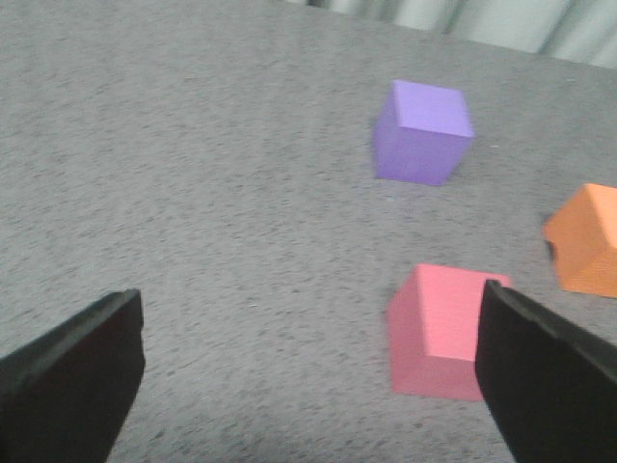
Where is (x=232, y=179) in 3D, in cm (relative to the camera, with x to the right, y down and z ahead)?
(-6.2, -2.4, 38.1)

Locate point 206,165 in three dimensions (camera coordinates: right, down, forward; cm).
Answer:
(-8.3, -3.6, 38.5)

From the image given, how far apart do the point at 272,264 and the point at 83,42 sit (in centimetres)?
29.6

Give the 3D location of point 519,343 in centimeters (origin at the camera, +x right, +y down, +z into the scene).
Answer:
(3.8, 2.4, 8.6)

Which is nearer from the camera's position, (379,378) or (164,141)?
(379,378)

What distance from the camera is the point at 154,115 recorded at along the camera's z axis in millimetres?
410

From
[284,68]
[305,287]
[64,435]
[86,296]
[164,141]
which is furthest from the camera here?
[284,68]

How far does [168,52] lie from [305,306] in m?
0.298

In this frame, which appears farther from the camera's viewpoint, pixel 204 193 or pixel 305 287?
pixel 204 193

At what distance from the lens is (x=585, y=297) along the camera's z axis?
37.6 cm

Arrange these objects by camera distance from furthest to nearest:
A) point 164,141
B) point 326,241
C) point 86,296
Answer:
point 164,141 → point 326,241 → point 86,296

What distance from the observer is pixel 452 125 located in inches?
15.01

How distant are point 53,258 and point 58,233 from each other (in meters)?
0.019

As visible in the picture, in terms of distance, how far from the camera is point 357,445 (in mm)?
272

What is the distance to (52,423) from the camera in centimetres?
6.8

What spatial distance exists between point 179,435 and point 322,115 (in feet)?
0.987

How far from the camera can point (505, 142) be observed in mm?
483

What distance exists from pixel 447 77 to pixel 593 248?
0.869 feet

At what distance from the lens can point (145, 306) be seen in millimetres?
300

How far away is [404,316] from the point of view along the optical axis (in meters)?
0.297

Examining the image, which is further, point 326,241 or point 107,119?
point 107,119

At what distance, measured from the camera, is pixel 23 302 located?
28.7 centimetres

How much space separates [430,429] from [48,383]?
26.7 cm
